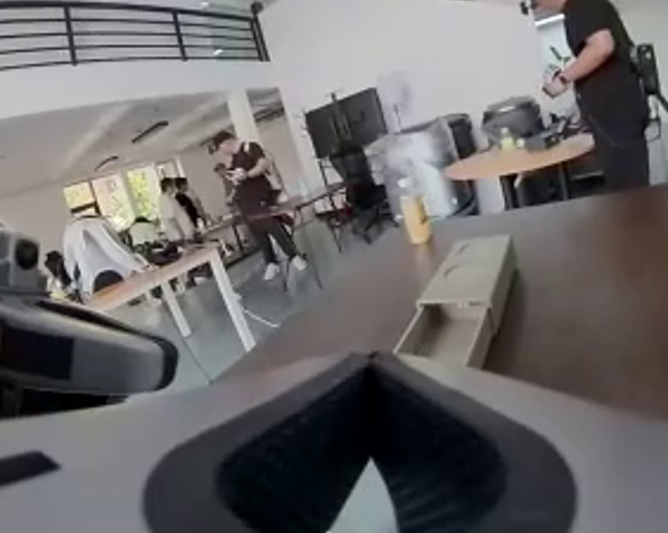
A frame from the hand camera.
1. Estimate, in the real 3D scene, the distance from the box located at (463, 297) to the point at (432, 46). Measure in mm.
4140 mm
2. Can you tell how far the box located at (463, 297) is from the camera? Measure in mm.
520 mm
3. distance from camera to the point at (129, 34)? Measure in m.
3.553 m
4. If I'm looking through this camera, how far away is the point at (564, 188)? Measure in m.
1.866 m
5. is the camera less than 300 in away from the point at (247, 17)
yes
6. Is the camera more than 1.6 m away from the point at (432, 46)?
yes
